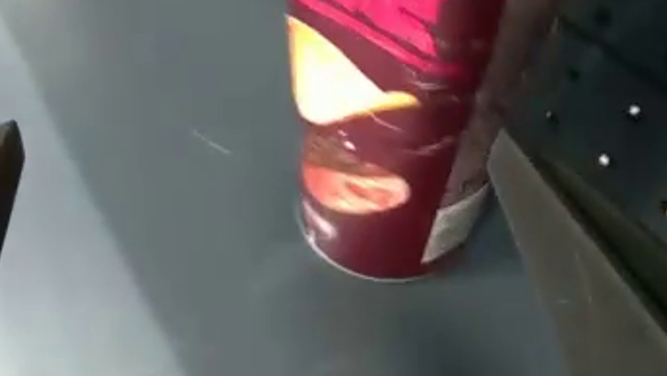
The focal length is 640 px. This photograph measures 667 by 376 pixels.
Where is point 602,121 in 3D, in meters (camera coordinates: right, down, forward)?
(0.087, -0.023, 0.230)

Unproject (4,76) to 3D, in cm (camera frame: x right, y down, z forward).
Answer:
(-17.1, -5.8, 30.3)

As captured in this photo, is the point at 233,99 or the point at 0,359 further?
the point at 233,99

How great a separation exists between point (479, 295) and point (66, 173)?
7.01 inches

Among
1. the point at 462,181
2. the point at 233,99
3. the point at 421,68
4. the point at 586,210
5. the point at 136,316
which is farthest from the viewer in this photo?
the point at 233,99

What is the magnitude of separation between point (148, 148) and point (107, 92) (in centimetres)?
4.5

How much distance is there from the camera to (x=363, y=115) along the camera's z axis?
0.564ft

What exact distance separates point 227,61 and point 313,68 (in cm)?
14.8

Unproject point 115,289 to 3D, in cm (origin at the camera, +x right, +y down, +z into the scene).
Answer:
(-8.6, 4.0, 23.9)

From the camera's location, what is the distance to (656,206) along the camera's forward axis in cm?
22.8

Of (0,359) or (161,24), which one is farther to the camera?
(161,24)

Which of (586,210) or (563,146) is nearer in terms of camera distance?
(586,210)

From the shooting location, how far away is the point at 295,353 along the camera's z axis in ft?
0.772

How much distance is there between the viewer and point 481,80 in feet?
0.509

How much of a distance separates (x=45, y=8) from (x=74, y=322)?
0.657 feet

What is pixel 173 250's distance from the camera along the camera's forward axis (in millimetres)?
250

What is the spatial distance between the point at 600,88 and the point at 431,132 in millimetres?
83

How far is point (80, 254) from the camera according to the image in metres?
0.245

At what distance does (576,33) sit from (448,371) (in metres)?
0.121

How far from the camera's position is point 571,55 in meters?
0.227

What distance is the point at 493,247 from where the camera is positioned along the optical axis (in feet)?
0.868

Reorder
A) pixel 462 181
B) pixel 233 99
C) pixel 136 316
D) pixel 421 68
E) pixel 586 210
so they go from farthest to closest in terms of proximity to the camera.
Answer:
pixel 233 99 → pixel 136 316 → pixel 462 181 → pixel 421 68 → pixel 586 210

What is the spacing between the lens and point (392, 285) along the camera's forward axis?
252 mm
